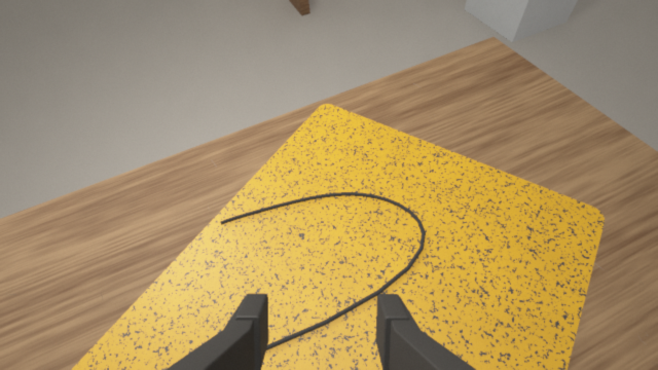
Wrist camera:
Q1. Please report the distance between the lens and the point at (220, 95). Use m. Tell me briefly.
A1. Estimated at 1.85 meters.

Q2. Camera distance of the point at (319, 159)? Use m. Tell me briefly.
A2. Depth: 0.35 meters.

Q3. Depth estimate for the point at (497, 307), please. Use m. Tell me briefly.
A3. That's 0.25 meters.

Q4. How far back from the lens is the point at (160, 60)? Use m. Tell me briefly.
A4. Close to 2.10 meters.

Q5. The point at (428, 131) is how far from the camera? Use m. Tell me briefly.
A5. Looks like 0.36 meters.

Q6. Does the point at (158, 109) fall at a range of less than 3.6 meters from the camera?
A6. yep

Q7. What's the as-the-crow-flies distance from the point at (319, 159) to the point at (220, 95)? Use m. Tell me briefly.
A7. My estimate is 1.68 meters.

